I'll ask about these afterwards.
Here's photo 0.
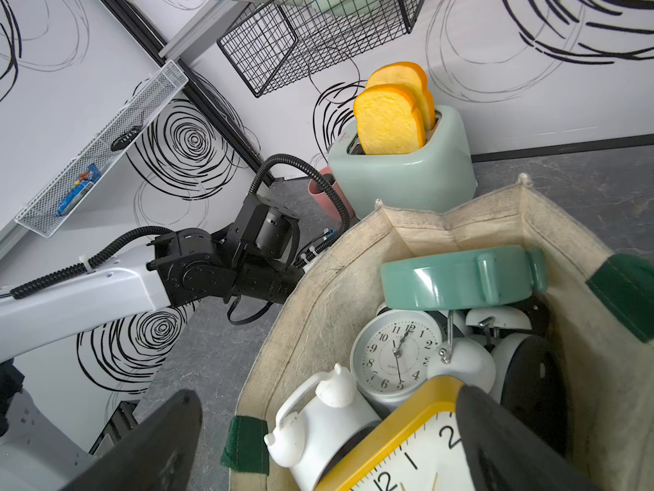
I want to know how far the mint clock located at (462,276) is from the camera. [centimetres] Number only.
20.0
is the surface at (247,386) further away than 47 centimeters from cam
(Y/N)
N
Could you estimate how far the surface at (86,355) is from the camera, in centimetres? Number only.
65.1
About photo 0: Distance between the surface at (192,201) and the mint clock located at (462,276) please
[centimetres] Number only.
79.5
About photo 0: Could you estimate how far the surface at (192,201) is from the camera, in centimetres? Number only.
80.7
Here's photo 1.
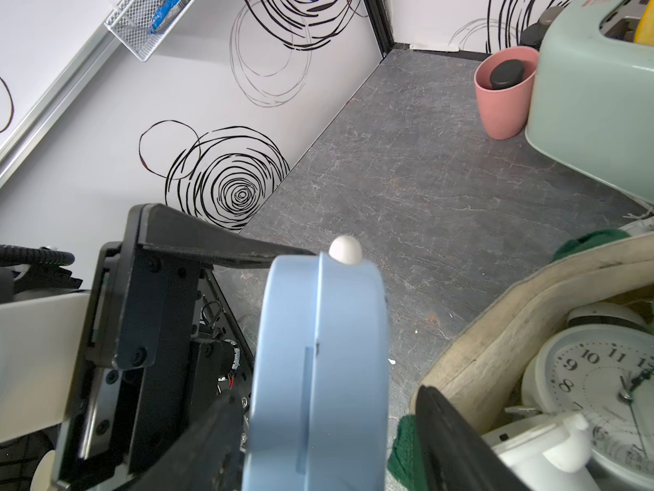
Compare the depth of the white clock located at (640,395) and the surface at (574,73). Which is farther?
surface at (574,73)
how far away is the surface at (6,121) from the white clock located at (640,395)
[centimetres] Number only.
81.9
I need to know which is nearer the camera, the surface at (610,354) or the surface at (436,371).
surface at (436,371)
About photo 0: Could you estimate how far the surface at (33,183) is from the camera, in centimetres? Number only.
56.1
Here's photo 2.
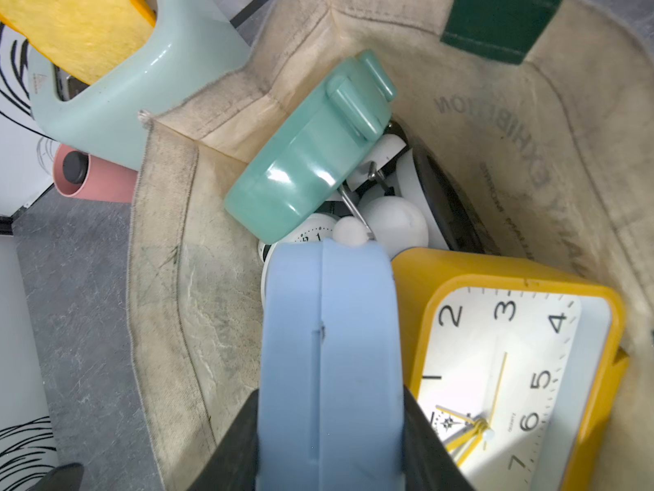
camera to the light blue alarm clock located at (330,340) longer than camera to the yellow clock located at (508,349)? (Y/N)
N
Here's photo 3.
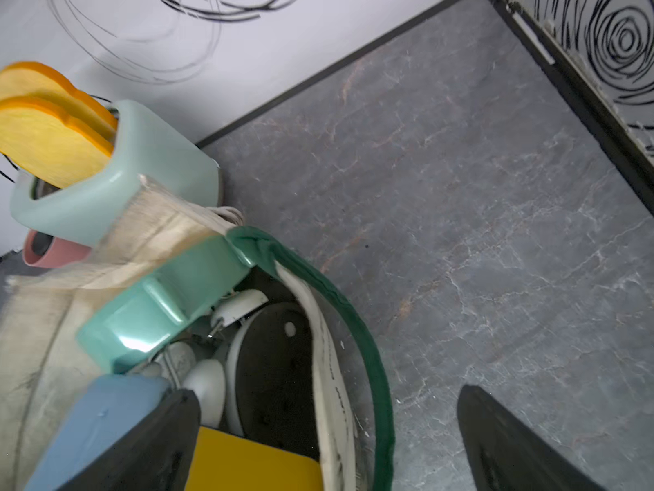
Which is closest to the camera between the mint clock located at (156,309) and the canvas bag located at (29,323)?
mint clock
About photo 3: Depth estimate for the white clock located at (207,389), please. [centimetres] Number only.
17.2
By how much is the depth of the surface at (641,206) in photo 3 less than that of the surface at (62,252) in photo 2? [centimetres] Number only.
26.7
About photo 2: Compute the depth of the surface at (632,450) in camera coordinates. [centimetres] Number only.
11.8
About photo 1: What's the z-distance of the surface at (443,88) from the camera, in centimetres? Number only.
56.4
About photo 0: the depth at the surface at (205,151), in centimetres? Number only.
82.5
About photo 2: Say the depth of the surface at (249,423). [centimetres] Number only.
7.6
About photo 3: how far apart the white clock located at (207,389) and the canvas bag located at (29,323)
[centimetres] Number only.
13.8
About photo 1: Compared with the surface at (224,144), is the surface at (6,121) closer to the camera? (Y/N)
Y
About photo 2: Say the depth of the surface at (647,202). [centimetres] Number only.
9.9
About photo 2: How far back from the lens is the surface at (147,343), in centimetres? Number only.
16.0
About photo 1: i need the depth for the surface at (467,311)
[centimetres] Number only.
37.9
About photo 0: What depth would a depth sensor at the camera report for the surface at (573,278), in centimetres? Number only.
19.1
